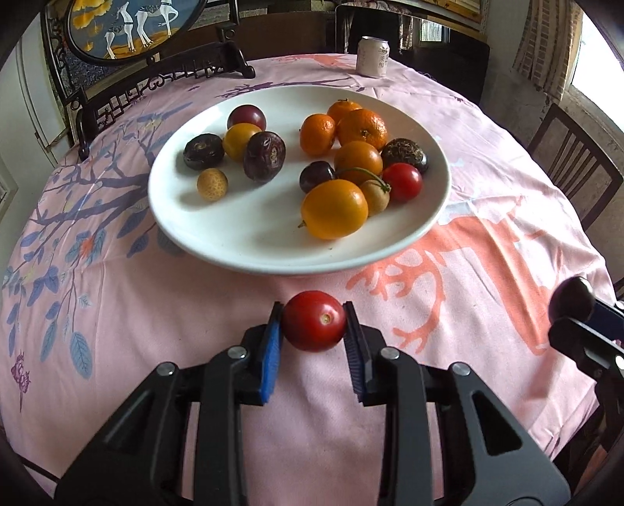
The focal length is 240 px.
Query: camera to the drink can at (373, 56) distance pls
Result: 34.9 cm
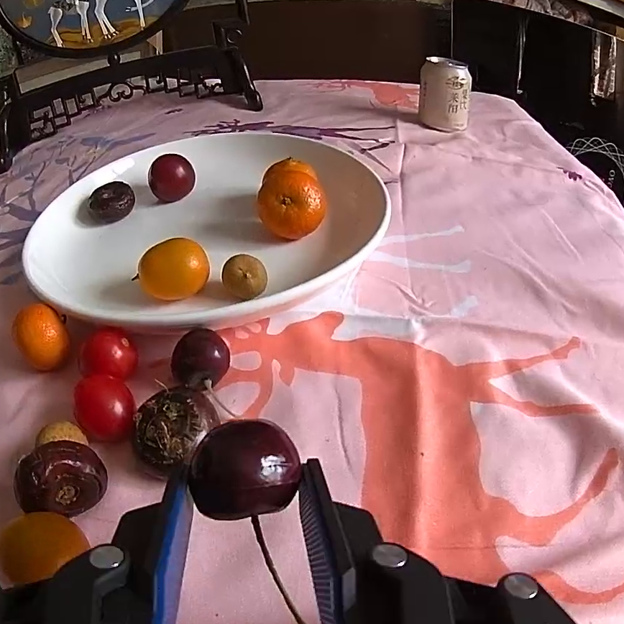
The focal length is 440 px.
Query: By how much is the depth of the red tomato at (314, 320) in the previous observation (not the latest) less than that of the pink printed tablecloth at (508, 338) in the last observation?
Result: 11.7 cm
